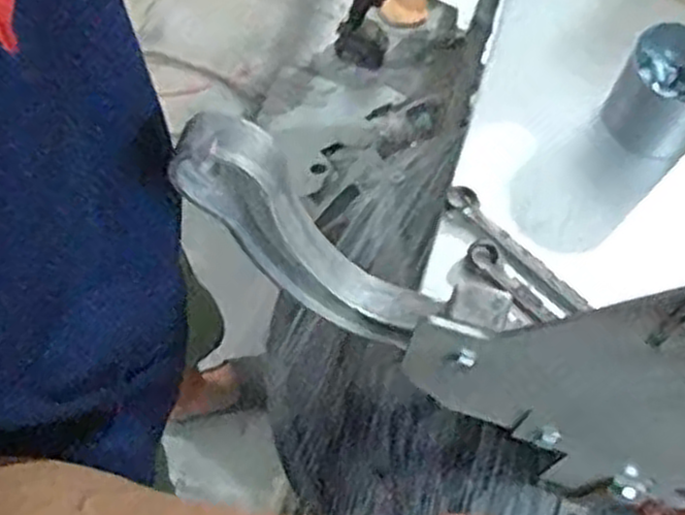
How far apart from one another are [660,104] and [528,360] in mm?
217

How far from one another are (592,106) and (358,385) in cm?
41.2

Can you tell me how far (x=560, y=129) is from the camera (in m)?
0.548

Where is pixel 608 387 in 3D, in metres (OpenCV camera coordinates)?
(0.128, 0.065, 0.392)

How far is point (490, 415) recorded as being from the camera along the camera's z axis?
17.95 inches

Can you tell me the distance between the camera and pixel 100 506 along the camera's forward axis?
30.8cm

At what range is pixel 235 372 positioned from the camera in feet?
4.689

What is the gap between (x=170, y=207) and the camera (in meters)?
0.429

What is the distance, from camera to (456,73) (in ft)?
6.160

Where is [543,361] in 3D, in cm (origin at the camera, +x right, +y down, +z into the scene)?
(9.3, 5.1, 38.0)

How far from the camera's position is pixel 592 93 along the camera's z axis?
1.822 ft

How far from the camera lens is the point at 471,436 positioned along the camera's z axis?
0.800 m

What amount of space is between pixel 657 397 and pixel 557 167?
18.9 centimetres

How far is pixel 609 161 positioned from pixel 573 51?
0.083 metres

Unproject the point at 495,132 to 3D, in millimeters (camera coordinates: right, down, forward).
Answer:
(95, -75, 530)

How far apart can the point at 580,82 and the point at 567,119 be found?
0.090 feet

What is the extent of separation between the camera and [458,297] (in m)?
0.401

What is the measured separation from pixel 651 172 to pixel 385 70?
1.439 meters
